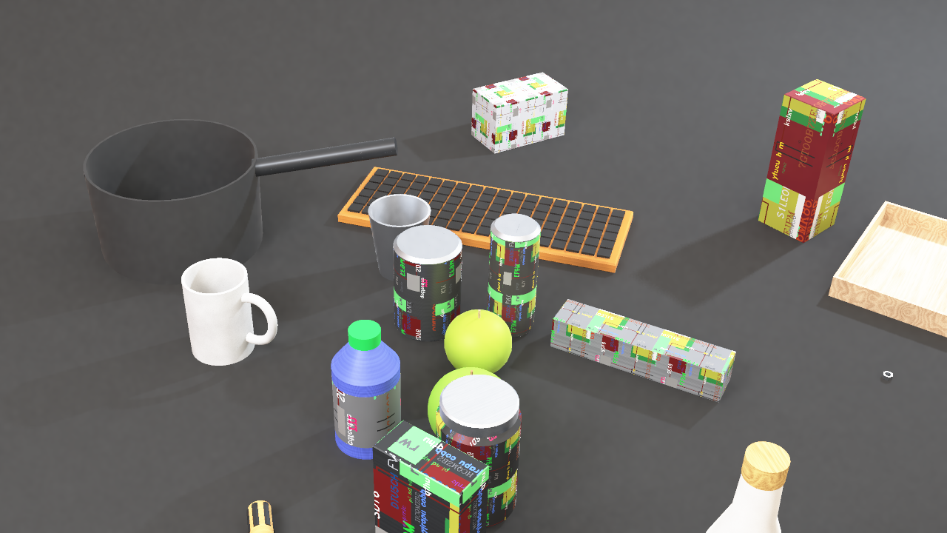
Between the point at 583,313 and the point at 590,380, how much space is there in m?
0.077

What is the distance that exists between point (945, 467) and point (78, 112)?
4.142ft

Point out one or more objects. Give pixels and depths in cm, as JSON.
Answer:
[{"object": "can", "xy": [513, 271], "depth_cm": 115.8}, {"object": "box", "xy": [810, 159], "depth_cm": 133.4}]

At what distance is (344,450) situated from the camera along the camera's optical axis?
1057 mm

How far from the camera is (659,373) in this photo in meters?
1.150

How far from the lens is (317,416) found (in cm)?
110.0

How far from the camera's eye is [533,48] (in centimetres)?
187.2

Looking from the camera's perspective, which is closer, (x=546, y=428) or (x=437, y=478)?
(x=437, y=478)

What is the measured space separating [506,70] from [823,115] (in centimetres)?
63.1

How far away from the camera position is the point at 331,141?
62.08 inches

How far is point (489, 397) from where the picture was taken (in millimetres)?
940

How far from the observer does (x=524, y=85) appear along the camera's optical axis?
1.575 meters

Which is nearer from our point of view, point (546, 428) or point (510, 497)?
point (510, 497)

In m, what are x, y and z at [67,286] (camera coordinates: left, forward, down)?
(0.471, 1.269, 0.024)

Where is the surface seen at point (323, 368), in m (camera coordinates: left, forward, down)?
(0.159, 1.162, 0.108)

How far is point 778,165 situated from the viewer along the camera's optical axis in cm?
137.3

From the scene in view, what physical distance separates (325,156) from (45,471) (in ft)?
1.545

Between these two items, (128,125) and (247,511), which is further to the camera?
(128,125)
